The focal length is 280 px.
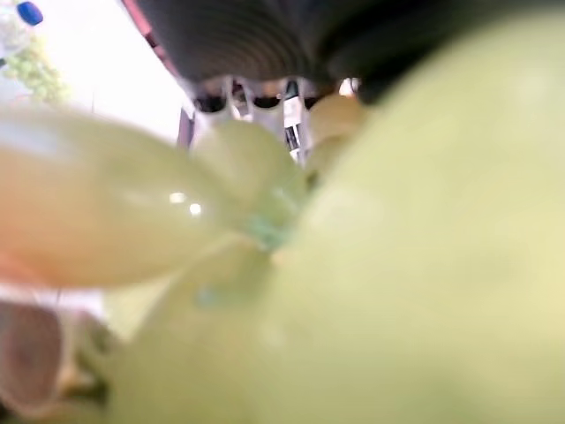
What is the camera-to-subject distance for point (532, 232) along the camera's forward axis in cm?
6.6

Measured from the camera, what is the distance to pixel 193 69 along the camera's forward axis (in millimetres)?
132

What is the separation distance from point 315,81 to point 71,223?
0.10 metres

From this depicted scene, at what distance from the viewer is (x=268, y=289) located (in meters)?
0.06

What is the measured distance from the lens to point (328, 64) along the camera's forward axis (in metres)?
0.10

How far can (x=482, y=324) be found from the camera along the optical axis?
6.9cm

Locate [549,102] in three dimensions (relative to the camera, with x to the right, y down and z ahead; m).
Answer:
(0.058, -0.028, 0.061)

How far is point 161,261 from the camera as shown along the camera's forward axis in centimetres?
14.0

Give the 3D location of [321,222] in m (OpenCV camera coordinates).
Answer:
(0.007, -0.001, 0.062)

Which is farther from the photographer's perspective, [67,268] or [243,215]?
[243,215]

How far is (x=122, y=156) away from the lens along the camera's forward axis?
0.235 ft

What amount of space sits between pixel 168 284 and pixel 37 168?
3.49 inches

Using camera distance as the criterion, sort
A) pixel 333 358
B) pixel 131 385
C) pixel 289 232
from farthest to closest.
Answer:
pixel 289 232
pixel 131 385
pixel 333 358

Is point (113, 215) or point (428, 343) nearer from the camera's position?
point (428, 343)

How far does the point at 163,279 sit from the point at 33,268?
80mm

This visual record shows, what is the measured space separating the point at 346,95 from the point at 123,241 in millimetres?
139

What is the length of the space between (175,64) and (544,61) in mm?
134

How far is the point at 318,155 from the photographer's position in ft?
0.40

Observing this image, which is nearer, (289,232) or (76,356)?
(76,356)

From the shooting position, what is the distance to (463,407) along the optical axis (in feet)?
0.23

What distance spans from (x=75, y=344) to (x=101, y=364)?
0.039 ft

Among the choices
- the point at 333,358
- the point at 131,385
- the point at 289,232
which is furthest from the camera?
the point at 289,232

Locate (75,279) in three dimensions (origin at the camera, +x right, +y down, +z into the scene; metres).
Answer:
(-0.054, 0.013, 0.071)
